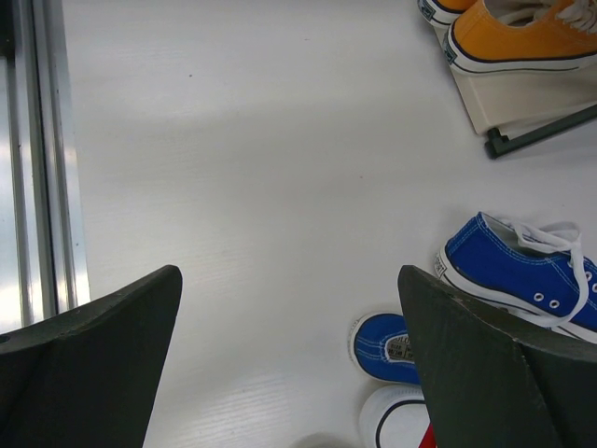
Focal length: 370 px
Operator: More than 200 mm between the camera and point (256,292)? Write 1 for yes and 0 for no.
Robot: 1
Operator: Which is the more distant of point (324,86) and point (127,290)?
Robot: Point (324,86).
Operator: Give an estimate of the distance between point (168,227) and point (127,290).
Robot: About 276 mm.
Operator: Is the separation between point (535,73) and the camera under 700 mm? Write 1 for yes and 0 for no.
Robot: 1
Operator: Please determine how far apart point (138,176) and point (256,292) are.
Robot: About 174 mm.
Operator: Need depth of point (138,176) from the camera.
Robot: About 382 mm.
Operator: is point (168,227) closer than 200 mm to the camera
Write 1 for yes and 0 for no.
Robot: 0
Operator: How far is point (535,73) to point (478,40)?
Robot: About 116 mm.
